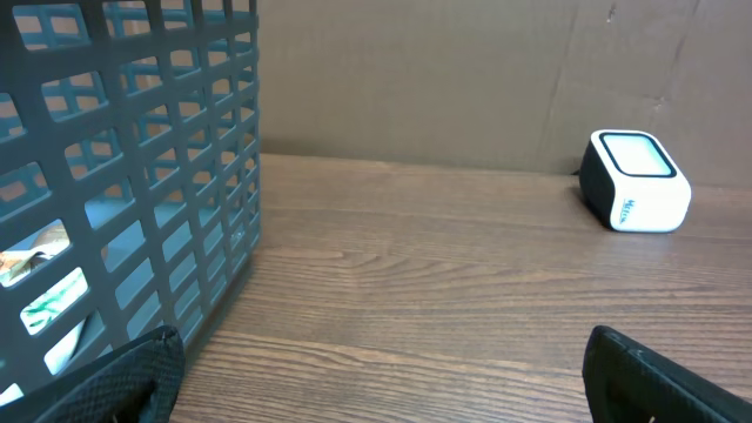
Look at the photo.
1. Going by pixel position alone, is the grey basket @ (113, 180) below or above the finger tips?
above
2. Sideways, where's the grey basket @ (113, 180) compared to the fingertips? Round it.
left 11 cm
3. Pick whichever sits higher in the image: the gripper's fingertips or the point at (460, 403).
the gripper's fingertips
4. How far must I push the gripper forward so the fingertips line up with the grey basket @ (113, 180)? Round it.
roughly 7 cm
